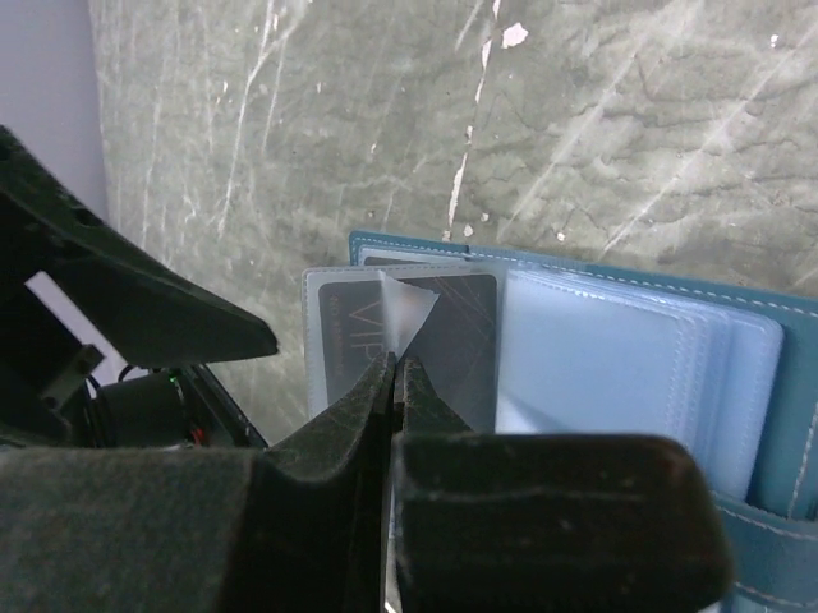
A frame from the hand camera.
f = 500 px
For alignment with the dark card seen at <455, 344>, what lateral step should the arm take (cm)? Count left as positive. -> -1.4
How far should I advance the hand so its fingertips are level with the dark card seen at <455, 344> (cm)? -> 0.5
